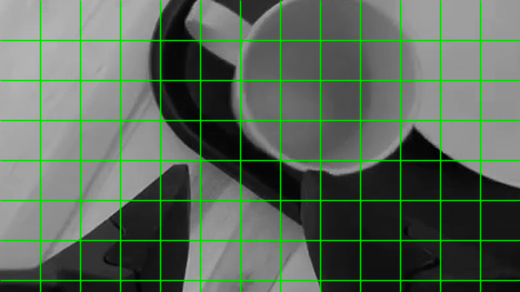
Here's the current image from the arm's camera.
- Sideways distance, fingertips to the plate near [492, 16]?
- right 7.6 inches
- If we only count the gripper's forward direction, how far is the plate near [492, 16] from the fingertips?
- about 8.2 inches
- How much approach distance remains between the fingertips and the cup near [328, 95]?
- about 6.8 inches
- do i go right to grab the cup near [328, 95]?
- yes
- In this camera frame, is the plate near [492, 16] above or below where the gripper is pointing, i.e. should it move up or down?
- up
